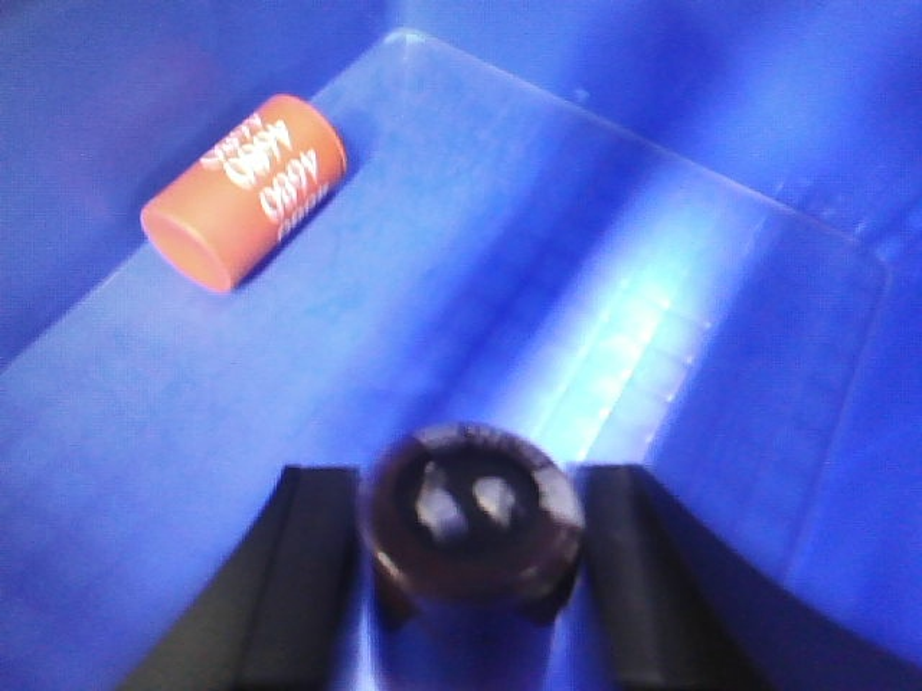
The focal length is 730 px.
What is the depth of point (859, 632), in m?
0.081
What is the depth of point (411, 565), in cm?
8.8
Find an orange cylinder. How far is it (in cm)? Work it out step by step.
Position in the image: (247, 189)
Edges: (173, 264), (321, 115)
Span in the image = √((321 - 173)² + (264 - 115)²) = 210 px
True span ≈ 9.3 cm
Distance from the camera = focal length · true span / span in the image = 730 · 9.3 / 210 = 32.3 cm
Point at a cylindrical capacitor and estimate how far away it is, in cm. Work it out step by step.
Position in the image: (471, 520)
Edges: (372, 557), (579, 557)
Span in the image = 579 - 372 = 207 px
True span ≈ 2.6 cm
Distance from the camera = focal length · true span / span in the image = 730 · 2.6 / 207 = 9.2 cm
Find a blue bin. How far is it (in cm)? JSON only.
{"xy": [692, 331], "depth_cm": 34.2}
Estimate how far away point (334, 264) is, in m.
0.343
